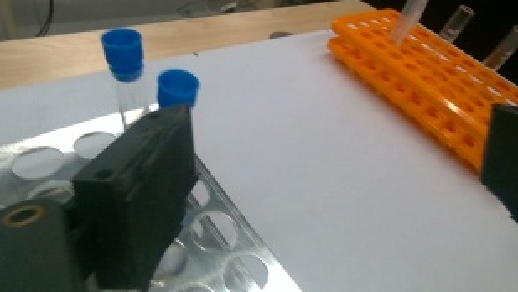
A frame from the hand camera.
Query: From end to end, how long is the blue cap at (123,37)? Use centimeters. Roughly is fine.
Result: Somewhere around 2 centimeters.
